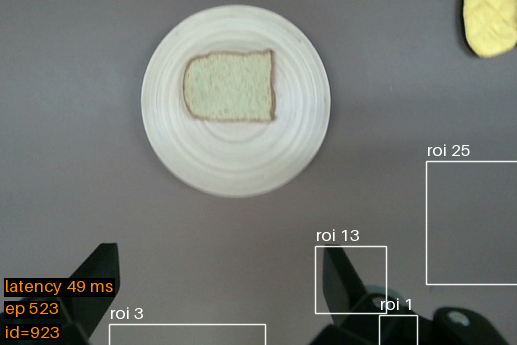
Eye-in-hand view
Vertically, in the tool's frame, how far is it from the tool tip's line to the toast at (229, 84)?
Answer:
10.6 centimetres up
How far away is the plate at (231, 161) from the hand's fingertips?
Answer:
about 42.6 centimetres
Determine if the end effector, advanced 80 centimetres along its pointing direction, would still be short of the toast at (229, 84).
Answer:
no
